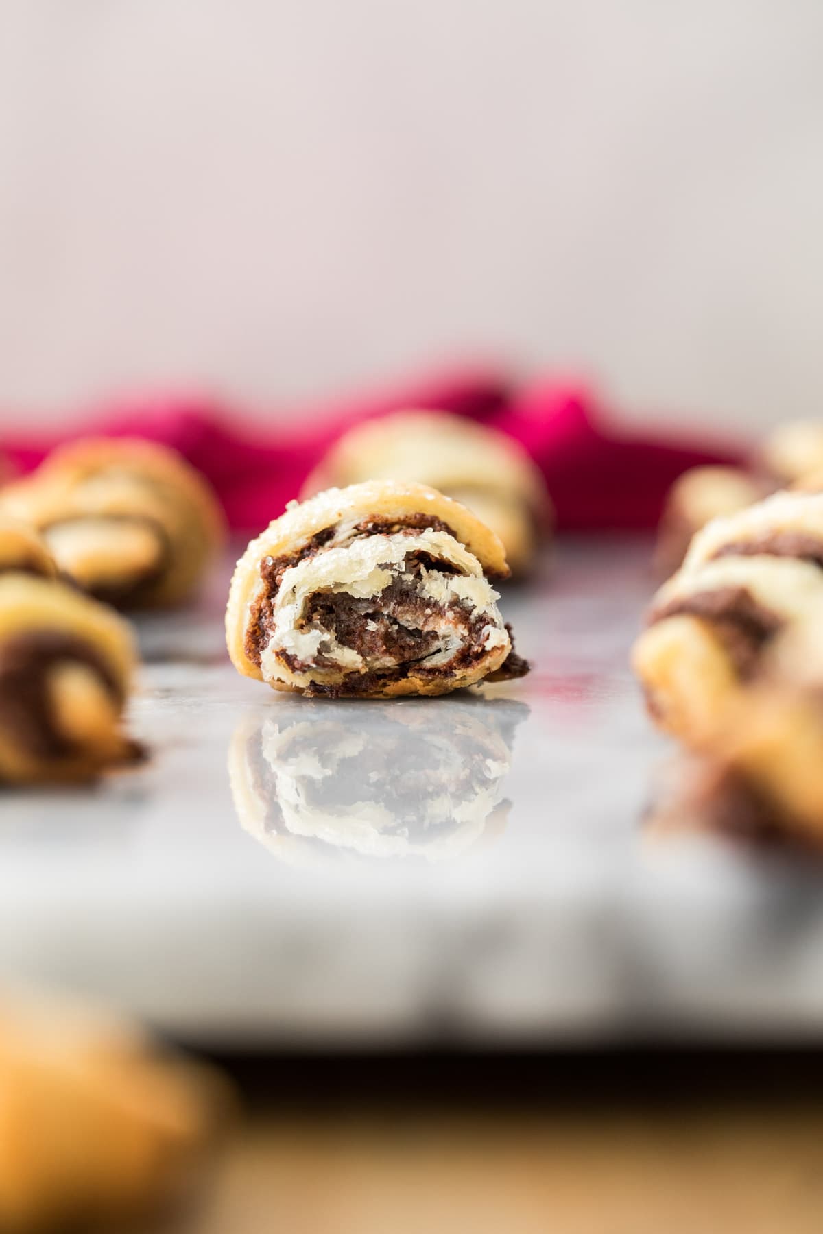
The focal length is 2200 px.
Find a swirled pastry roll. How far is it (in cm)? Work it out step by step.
Position in the image: (372, 598)
Edges: (228, 602), (495, 592)
Size in the image = √((495 - 228)² + (602 - 592)²) = 267 px
True size ≈ 3.3 cm
Depth = focal length · true size / size in the image = 2200 · 3.3 / 267 = 27.2 cm
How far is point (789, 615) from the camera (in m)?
0.233
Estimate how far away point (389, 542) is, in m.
0.271
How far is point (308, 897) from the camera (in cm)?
19.9
